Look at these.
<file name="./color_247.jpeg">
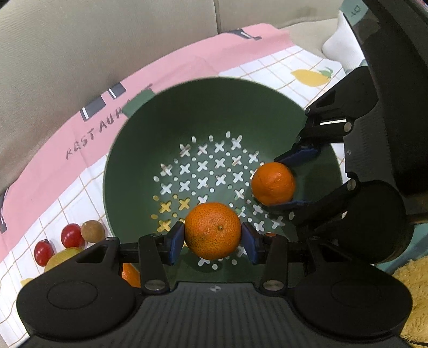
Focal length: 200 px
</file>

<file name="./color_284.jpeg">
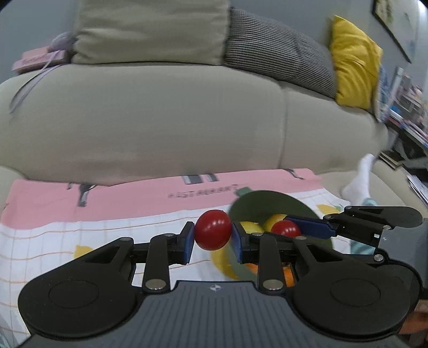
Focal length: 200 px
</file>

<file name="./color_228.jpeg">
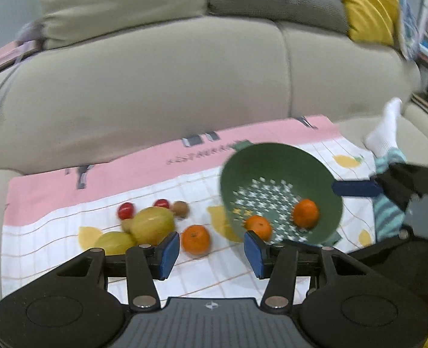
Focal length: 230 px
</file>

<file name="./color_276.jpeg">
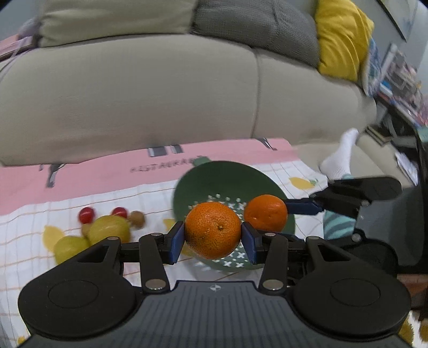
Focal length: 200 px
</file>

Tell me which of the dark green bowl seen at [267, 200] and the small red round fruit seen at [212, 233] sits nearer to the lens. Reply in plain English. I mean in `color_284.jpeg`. The small red round fruit is nearer the lens.
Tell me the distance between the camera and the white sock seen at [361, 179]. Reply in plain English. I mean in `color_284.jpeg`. I'd estimate 55 cm.
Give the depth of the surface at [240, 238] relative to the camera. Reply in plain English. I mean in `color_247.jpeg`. Its depth is about 14 cm.
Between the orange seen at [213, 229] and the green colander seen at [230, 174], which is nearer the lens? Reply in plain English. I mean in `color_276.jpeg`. Looks like the orange.
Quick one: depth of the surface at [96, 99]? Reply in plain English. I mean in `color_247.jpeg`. 28 cm from the camera.
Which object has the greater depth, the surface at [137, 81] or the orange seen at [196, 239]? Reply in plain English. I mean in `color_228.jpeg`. The surface at [137, 81] is the more distant one.
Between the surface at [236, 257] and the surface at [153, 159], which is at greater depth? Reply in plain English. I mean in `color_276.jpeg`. It's the surface at [153, 159].
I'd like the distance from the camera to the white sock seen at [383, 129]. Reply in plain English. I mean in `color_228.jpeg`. Close to 50 cm.
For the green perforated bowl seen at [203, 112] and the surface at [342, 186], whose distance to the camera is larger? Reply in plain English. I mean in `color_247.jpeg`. My answer is the green perforated bowl seen at [203, 112].
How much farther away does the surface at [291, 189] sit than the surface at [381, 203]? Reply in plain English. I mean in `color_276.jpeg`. It's 36 cm farther away.
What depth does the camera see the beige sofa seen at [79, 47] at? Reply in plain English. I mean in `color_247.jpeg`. It's about 21 cm away.
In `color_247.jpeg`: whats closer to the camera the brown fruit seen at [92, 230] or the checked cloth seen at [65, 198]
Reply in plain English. That would be the brown fruit.
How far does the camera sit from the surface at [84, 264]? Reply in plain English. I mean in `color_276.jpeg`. It's about 6 cm away.
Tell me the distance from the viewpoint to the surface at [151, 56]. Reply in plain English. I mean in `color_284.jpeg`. Maybe 41 cm.
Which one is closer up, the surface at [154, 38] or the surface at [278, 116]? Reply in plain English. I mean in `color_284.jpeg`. The surface at [154, 38] is the nearer one.
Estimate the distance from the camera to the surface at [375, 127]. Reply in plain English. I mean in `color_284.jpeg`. Somewhere near 80 cm.
